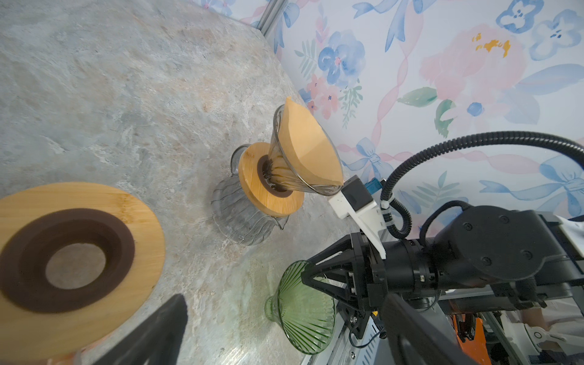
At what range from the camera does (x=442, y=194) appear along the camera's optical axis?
0.579 meters

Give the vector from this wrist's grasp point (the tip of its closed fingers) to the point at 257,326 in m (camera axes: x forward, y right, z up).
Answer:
(0.187, -0.040, -0.128)

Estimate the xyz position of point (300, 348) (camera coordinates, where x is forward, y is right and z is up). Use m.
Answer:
(0.220, 0.014, -0.163)

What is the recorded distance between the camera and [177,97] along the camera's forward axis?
1.184 feet

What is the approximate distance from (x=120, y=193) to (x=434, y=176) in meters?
0.689

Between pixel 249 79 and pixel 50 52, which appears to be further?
pixel 249 79

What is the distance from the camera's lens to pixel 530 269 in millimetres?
156

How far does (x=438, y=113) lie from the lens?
53.5 centimetres

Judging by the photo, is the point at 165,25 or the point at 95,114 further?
the point at 165,25

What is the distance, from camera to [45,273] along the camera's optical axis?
0.125 meters

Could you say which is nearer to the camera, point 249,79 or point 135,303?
point 135,303

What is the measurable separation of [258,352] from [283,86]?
0.610 m

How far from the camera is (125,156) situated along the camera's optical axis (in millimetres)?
267

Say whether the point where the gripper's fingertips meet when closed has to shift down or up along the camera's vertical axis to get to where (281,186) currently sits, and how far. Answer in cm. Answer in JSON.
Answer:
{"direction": "up", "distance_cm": 5.1}

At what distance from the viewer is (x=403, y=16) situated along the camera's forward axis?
1.709 feet

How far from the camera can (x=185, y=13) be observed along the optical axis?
0.477 metres

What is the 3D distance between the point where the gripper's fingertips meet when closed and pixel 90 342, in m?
0.122

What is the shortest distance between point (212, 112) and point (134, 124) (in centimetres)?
13.7

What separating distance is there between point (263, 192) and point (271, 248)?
0.462 ft

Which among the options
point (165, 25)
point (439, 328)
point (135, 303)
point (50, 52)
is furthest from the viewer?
point (439, 328)

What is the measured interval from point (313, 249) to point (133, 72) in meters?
0.425

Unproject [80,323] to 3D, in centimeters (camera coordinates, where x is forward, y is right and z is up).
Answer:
(12.0, -12.2, -7.5)

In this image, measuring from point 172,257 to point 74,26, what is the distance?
34.8 centimetres

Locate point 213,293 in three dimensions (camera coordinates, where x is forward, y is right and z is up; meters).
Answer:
(0.265, -0.096, -0.129)

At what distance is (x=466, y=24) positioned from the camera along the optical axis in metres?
0.460

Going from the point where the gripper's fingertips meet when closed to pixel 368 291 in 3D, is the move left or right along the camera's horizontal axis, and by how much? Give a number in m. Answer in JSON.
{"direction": "right", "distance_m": 0.093}

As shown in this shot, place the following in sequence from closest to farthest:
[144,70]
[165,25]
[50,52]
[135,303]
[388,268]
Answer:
[135,303], [388,268], [50,52], [144,70], [165,25]
